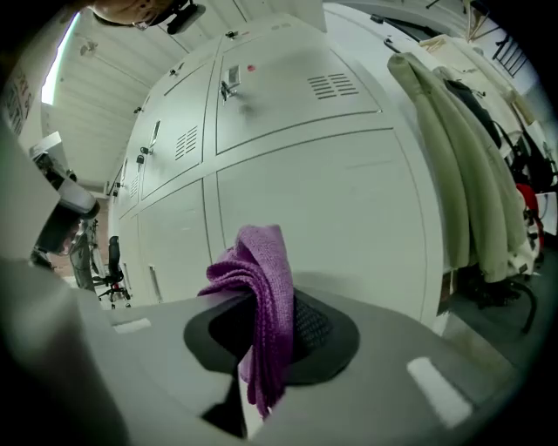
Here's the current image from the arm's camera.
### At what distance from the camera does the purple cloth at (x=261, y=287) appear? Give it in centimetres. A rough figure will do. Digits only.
9

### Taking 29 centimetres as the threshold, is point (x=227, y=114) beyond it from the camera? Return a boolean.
False

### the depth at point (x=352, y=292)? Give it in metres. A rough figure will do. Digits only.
0.13

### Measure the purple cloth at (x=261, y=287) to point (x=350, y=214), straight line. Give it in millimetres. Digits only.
118

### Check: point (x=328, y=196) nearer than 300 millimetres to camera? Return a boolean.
True

